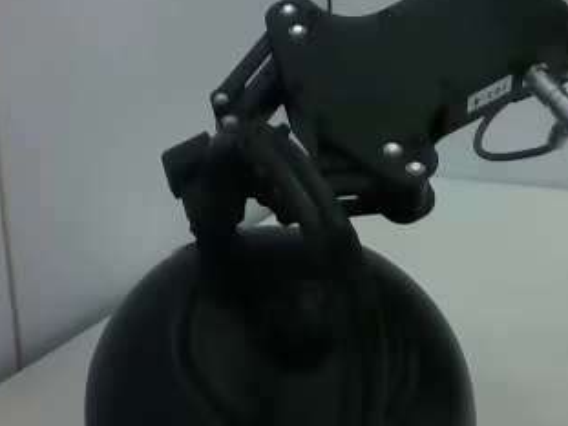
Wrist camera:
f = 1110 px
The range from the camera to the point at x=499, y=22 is 359 millimetres.
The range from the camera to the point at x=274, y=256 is 341 millimetres.
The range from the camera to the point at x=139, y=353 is 334 millimetres.
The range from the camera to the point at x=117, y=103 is 667 millimetres.
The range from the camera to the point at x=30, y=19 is 587 millimetres.
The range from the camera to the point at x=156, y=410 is 323 millimetres.
